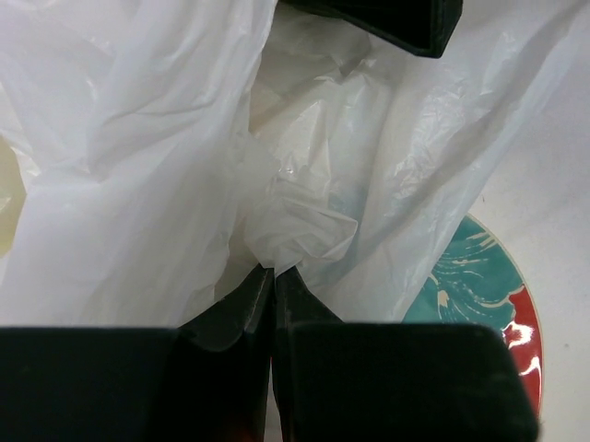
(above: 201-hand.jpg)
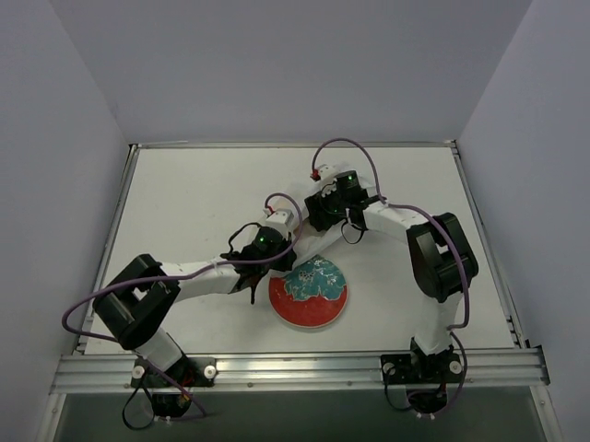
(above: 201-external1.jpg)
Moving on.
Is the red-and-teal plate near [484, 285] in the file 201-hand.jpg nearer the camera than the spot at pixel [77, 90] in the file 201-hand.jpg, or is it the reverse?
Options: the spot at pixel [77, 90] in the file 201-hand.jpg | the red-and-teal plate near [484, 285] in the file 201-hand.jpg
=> the spot at pixel [77, 90] in the file 201-hand.jpg
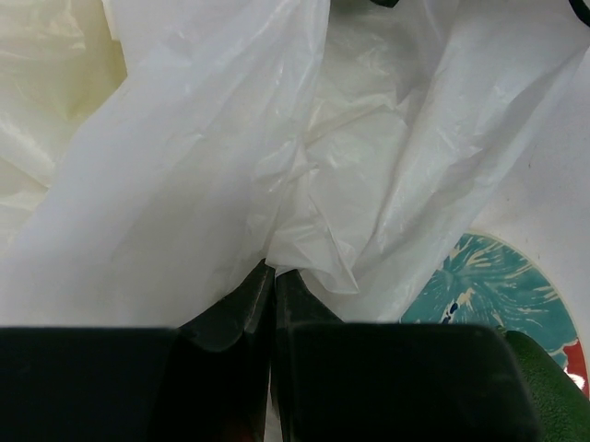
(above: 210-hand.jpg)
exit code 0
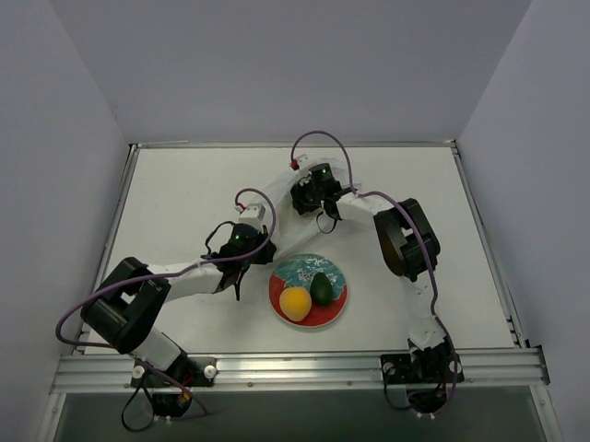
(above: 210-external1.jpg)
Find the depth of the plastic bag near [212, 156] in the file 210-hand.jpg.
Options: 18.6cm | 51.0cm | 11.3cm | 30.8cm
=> 18.6cm
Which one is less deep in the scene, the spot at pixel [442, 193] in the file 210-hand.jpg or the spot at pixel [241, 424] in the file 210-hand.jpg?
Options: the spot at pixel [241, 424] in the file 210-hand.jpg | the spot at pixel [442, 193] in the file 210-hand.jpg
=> the spot at pixel [241, 424] in the file 210-hand.jpg
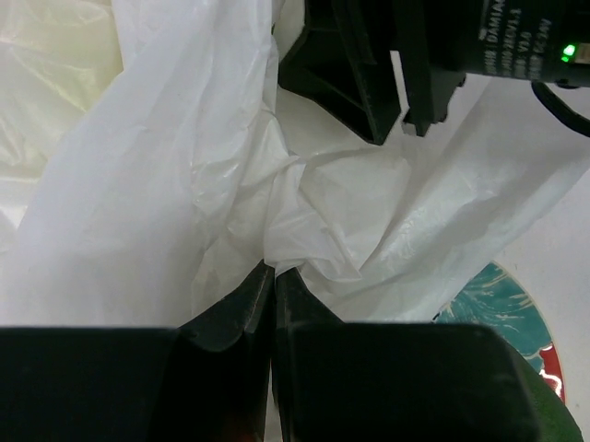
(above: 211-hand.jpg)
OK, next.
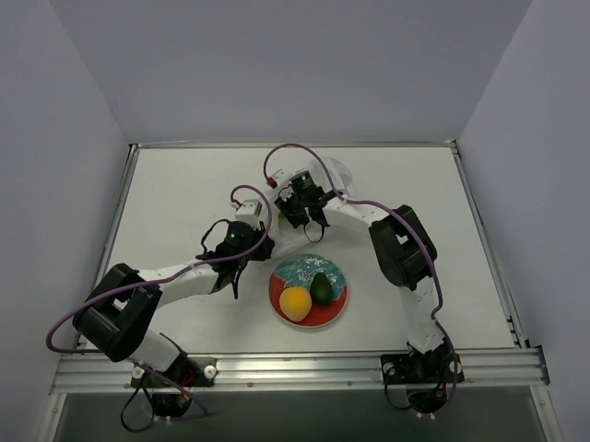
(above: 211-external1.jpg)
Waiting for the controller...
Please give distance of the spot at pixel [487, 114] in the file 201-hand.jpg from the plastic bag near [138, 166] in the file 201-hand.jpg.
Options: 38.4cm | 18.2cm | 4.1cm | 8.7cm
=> 18.2cm
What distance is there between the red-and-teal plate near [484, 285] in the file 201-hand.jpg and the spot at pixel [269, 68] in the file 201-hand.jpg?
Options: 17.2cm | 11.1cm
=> 17.2cm
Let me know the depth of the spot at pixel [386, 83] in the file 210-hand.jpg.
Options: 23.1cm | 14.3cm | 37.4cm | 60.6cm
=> 23.1cm
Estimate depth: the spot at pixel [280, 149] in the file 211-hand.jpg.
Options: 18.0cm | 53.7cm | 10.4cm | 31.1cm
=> 18.0cm
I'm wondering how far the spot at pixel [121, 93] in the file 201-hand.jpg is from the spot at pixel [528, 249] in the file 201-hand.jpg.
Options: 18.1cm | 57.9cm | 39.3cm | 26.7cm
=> 26.7cm
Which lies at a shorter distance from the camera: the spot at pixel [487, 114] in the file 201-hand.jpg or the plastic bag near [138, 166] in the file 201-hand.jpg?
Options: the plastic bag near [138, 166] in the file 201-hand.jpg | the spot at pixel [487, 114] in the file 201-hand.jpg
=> the plastic bag near [138, 166] in the file 201-hand.jpg
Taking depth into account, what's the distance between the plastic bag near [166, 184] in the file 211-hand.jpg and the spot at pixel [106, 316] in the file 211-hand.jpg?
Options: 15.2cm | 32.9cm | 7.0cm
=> 7.0cm
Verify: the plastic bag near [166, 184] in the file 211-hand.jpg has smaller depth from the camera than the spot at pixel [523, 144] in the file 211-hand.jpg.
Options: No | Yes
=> Yes
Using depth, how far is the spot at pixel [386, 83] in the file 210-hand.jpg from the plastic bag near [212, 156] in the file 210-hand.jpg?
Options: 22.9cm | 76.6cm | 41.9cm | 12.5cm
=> 12.5cm
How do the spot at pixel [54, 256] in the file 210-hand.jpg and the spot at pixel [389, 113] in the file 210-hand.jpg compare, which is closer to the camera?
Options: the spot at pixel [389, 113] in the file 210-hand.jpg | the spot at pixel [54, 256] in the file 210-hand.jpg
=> the spot at pixel [54, 256] in the file 210-hand.jpg
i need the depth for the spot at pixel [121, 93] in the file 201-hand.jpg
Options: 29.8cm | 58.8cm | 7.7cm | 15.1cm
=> 15.1cm
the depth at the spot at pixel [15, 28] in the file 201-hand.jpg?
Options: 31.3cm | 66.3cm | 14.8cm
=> 14.8cm
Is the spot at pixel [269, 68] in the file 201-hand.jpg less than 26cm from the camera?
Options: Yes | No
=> Yes
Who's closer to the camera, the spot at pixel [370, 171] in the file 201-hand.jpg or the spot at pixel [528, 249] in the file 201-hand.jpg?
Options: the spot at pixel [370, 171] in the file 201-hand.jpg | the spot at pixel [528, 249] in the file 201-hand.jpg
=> the spot at pixel [370, 171] in the file 201-hand.jpg
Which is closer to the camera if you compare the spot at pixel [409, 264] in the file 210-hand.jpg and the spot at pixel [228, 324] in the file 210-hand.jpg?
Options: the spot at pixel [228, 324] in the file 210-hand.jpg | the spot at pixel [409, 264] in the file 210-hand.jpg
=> the spot at pixel [228, 324] in the file 210-hand.jpg
